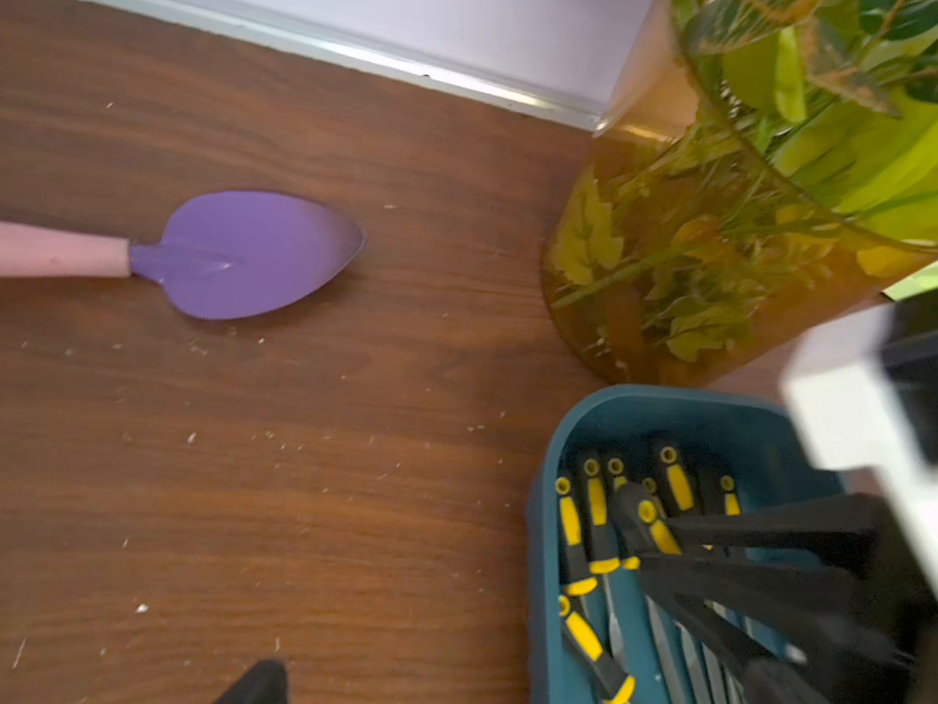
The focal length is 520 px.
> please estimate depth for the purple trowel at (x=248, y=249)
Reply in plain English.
It's roughly 28.7 cm from the lens.
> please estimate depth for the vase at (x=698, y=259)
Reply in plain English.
It's roughly 23.6 cm from the lens.
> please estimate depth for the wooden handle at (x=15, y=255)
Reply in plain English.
It's roughly 24.0 cm from the lens.
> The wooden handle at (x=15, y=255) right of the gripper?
no
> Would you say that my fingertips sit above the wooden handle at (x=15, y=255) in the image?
No.
